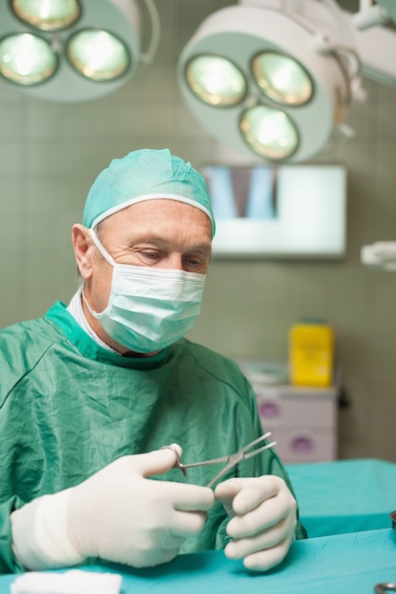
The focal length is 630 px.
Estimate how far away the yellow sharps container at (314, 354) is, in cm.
360.0
